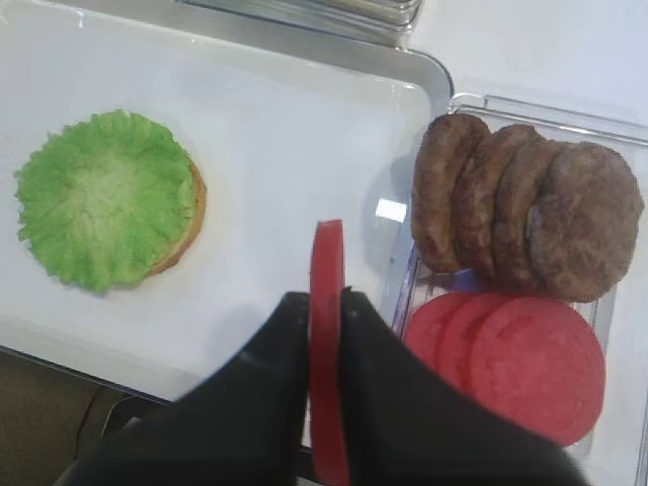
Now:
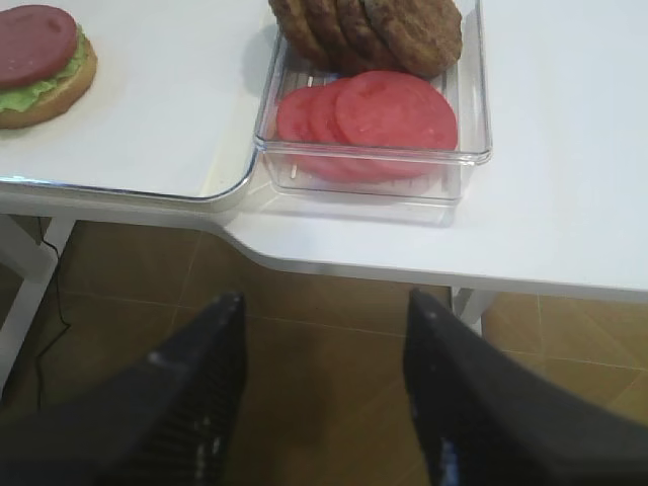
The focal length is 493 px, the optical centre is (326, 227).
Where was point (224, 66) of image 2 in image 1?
[344, 218]
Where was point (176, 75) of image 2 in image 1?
[291, 224]
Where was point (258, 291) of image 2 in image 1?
hidden
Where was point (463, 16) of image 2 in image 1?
[646, 203]
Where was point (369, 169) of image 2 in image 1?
hidden
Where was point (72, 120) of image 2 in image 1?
[183, 276]
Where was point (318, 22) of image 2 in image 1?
[468, 254]
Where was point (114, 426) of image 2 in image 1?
on the gripper
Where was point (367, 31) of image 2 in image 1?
[525, 276]
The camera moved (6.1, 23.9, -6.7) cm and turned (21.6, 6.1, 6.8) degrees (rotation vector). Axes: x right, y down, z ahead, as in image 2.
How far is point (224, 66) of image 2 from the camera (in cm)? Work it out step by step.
In image 1: (344, 218)
Lens distortion: small
With the camera's turn undone = (344, 218) rotated by (-21.6, -6.1, -6.8) degrees = (301, 413)
Disparity in y = 413 - 66 = 347 px
Pixels from centre = 413 - 227 = 186 px
Depth = (focal length * move down - pixels from centre * move ahead) / disparity = (493 * 23.9 - 186 * (-6.7)) / 347 = (11782.7 - (-1246.2)) / 347 = 13028.9 / 347 = 37.5 cm
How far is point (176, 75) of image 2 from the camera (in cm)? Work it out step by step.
In image 1: (291, 224)
Lens distortion: small
With the camera's turn undone = (291, 224) rotated by (-21.6, -6.1, -6.8) degrees = (244, 428)
Disparity in y = 428 - 75 = 353 px
Pixels from centre = 428 - 227 = 201 px
Depth = (focal length * move down - pixels from centre * move ahead) / disparity = (493 * 23.9 - 201 * (-6.7)) / 353 = (11782.7 - (-1346.7)) / 353 = 13129.4 / 353 = 37.2 cm
